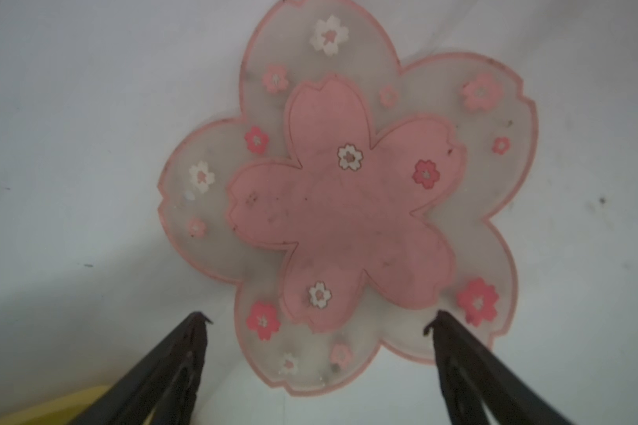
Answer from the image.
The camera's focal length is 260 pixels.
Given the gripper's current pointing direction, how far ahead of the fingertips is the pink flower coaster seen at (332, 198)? 34 mm
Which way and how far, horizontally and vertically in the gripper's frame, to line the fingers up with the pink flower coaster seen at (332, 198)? 8 mm to the right, then 30 mm up
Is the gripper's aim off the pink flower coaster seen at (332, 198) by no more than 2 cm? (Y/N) N
